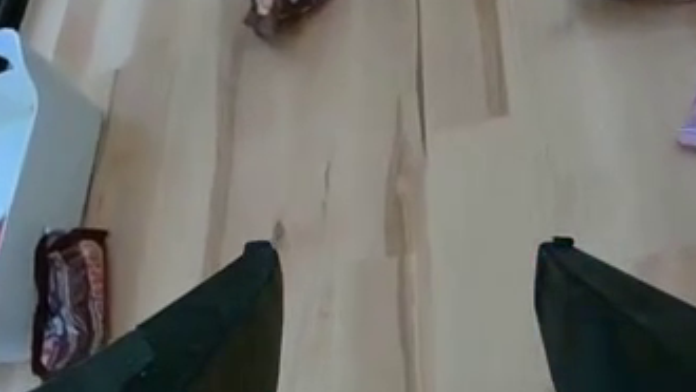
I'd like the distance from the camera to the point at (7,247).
37.5 centimetres.
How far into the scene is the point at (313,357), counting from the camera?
32.5 centimetres.
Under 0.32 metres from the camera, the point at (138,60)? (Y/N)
N.
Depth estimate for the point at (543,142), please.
31.7 centimetres.
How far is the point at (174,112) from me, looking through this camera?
43.9 centimetres.
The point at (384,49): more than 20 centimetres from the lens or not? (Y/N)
Y.
